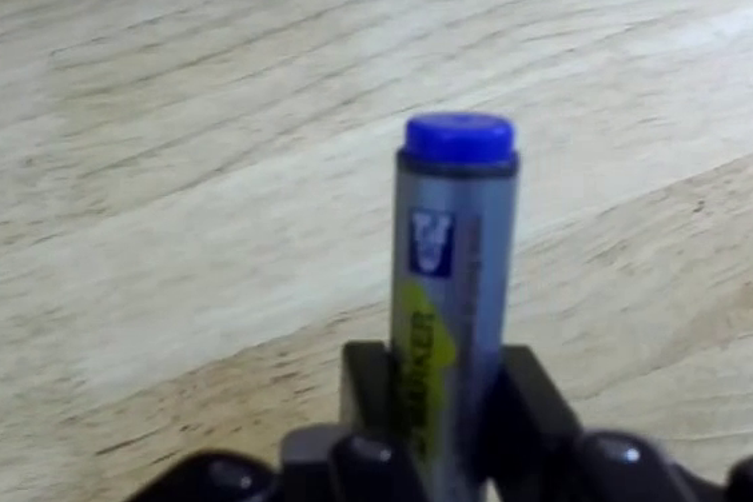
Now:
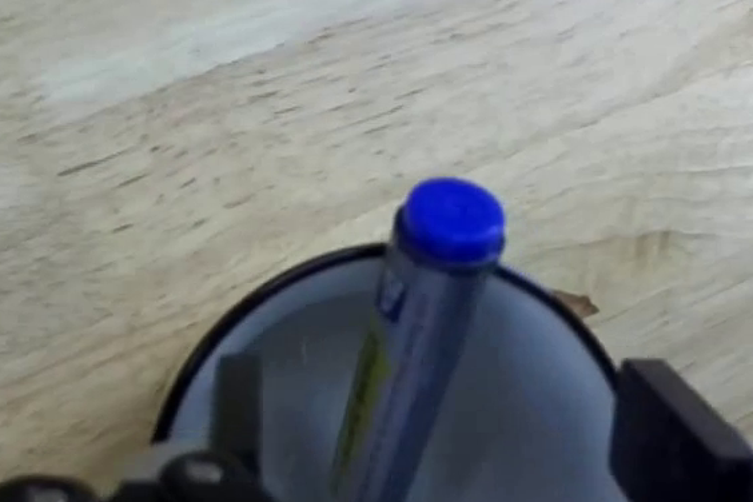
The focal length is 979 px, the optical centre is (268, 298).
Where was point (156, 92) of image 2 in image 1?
[187, 375]
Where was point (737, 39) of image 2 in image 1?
[733, 312]
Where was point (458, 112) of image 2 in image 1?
hidden
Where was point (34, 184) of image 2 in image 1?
[73, 463]
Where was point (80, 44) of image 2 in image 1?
[119, 333]
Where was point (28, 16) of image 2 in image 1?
[72, 308]
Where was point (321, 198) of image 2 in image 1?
hidden
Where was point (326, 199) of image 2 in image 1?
hidden
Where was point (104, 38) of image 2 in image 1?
[141, 326]
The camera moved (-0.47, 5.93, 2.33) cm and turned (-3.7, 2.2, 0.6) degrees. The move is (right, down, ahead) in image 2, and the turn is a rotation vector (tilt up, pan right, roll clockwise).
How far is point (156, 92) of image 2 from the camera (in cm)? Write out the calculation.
Match in image 1: (187, 375)
Lens distortion: small
Without the rotation = (187, 375) rotated by (3.7, -2.2, -0.6) degrees = (150, 313)
Shift in y = 313 - 92 = 221 px
Pixels from centre = 313 - 298 = 15 px
Depth = (focal length * move down - pixels from centre * move ahead) / shift = (979 * 5.93 - 15 * 2.33) / 221 = (5805.47 - 34.95) / 221 = 5770.52 / 221 = 26.1 cm
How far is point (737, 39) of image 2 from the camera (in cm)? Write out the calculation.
Match in image 1: (733, 312)
Lens distortion: small
Without the rotation = (733, 312) rotated by (3.7, -2.2, -0.6) degrees = (688, 244)
Shift in y = 244 - 39 = 205 px
Pixels from centre = 244 - 298 = -54 px
Depth = (focal length * move down - pixels from centre * move ahead) / shift = (979 * 5.93 - (-54) * 2.33) / 205 = (5805.47 - (-125.82)) / 205 = 5931.29 / 205 = 28.9 cm
